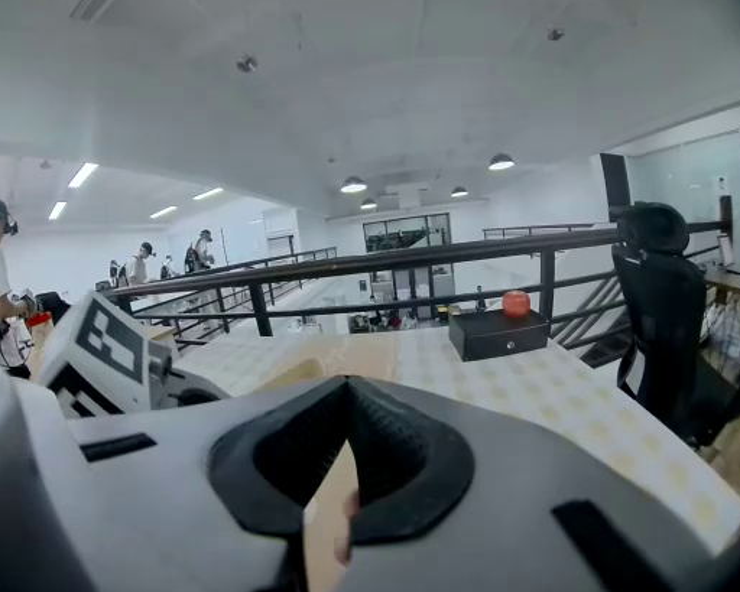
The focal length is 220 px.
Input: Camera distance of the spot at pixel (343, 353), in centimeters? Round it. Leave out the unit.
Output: 66
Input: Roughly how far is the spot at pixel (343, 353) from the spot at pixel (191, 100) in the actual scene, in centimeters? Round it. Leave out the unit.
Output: 329
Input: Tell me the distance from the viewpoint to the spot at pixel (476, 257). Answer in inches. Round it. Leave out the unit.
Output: 35
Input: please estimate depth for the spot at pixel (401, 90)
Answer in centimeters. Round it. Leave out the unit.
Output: 264
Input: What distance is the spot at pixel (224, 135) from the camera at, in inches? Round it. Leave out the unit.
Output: 85
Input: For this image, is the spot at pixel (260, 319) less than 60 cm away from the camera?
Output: No.
